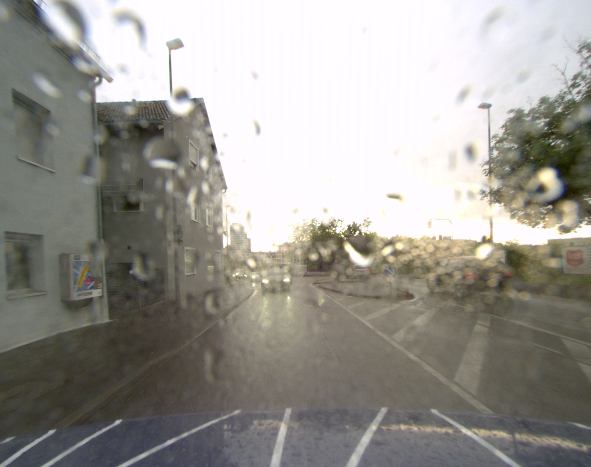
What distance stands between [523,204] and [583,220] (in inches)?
104

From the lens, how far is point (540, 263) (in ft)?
67.5

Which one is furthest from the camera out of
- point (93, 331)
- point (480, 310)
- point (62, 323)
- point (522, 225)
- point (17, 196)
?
point (522, 225)

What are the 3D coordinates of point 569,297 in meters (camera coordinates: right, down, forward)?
(9.36, 2.24, 9.73)

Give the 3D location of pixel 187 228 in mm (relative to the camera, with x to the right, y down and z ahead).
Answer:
(-5291, -199, 13740)

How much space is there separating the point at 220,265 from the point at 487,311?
15.4m

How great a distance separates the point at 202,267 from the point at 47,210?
9993 mm

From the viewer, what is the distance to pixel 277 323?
25.9ft

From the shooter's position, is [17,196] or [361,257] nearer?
[17,196]

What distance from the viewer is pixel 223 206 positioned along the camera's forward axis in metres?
20.8

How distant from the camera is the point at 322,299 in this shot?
1283cm

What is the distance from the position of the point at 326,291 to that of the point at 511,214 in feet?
31.3

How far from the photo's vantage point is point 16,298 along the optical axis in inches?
206

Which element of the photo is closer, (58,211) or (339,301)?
(58,211)

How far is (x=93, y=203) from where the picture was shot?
7.19 m

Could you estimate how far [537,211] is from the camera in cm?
1364

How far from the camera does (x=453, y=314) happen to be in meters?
8.34

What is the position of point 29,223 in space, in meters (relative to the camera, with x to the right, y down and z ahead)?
(-5.15, -0.18, 5.40)

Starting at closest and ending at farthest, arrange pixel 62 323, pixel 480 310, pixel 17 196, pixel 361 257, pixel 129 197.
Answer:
pixel 17 196 < pixel 62 323 < pixel 480 310 < pixel 129 197 < pixel 361 257

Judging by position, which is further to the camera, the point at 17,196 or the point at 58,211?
the point at 58,211

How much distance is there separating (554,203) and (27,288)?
52.8 feet

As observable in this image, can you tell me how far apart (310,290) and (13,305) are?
14777 millimetres

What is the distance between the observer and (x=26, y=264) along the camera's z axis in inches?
216
